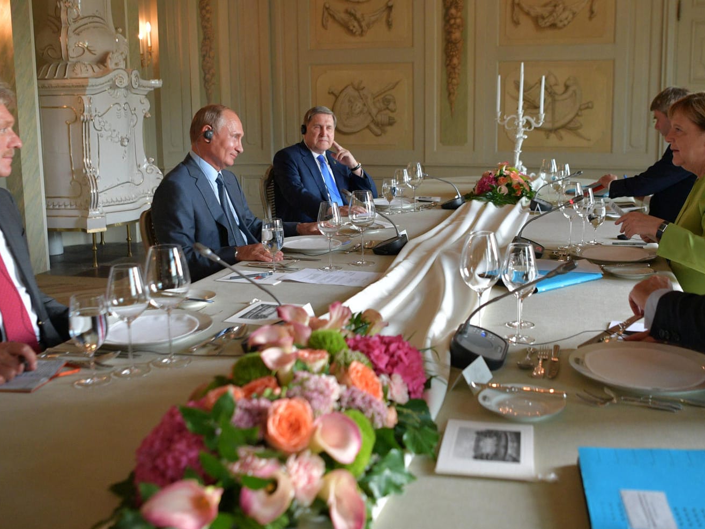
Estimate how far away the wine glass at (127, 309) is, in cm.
162.2
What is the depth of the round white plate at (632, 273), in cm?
266.2
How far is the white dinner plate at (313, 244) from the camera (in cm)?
322.3
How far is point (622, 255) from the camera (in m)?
2.932
